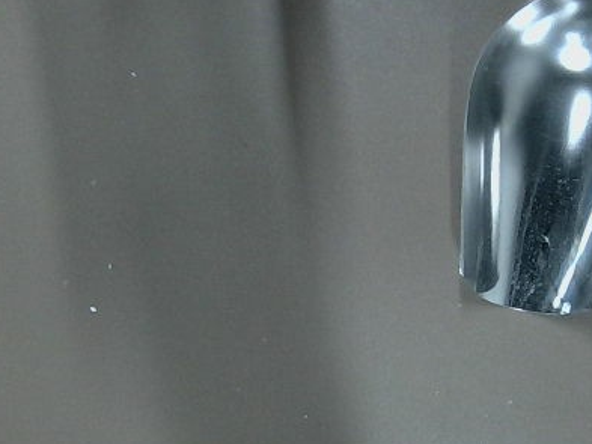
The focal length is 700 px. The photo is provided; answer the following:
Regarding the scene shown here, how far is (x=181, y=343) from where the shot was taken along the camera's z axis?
1.156 feet

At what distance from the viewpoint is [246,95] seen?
34.7 centimetres

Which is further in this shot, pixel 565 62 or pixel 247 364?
pixel 247 364

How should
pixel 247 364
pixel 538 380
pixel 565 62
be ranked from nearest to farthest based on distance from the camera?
1. pixel 565 62
2. pixel 538 380
3. pixel 247 364

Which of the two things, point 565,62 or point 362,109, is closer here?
point 565,62

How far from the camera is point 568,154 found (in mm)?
302

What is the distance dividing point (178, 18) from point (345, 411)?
0.686 feet

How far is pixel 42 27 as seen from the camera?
1.187ft

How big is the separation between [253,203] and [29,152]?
0.377 ft

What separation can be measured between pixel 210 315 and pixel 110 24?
15.0cm

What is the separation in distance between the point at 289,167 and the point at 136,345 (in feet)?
0.386

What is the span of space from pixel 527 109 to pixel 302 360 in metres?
0.160

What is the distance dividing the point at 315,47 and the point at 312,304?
12.5 cm

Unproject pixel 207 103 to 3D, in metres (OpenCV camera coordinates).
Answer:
(-0.043, -0.058, 0.350)

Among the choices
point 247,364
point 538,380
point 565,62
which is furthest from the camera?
point 247,364

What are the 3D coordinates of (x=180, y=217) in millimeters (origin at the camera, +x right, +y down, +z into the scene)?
(-57, -2, 352)

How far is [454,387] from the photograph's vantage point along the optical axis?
332mm

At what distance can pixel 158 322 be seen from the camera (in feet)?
1.161

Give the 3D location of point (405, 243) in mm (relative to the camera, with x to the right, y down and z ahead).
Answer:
(53, 10, 336)

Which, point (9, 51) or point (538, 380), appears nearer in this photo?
point (538, 380)

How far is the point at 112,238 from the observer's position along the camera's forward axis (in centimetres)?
35.7

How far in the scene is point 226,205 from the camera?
13.72 inches

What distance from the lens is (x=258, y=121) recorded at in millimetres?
346
